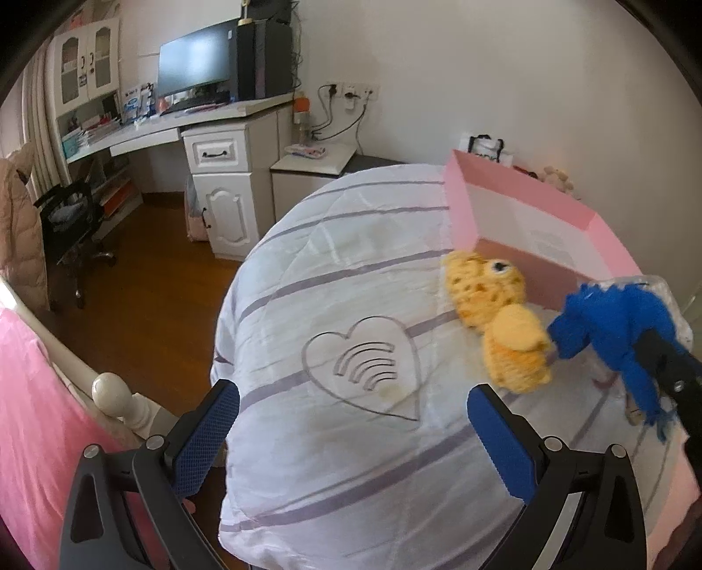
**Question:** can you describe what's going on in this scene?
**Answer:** it's a room seen from above a white quilted cover with grey stripes and a heart design on it. a pink box with a white inside, a yellow knitted thing and a fuzzy blue item are on or near the cover, with dark gripper jaws in the foreground. at the back there's a white desk with a monitor, plus a black chair on a brown floor.

**Question:** distance camera the desk seen at [189, 123]
Roughly is fine.
**Answer:** Approximately 89 cm

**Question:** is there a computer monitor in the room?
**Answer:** yes, there's one on the desk at the back.

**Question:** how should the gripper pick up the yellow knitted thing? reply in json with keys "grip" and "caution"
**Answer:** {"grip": "close the jaws gently around its thick middle", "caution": "it looks soft, so don't squeeze hard or snag the yarn"}

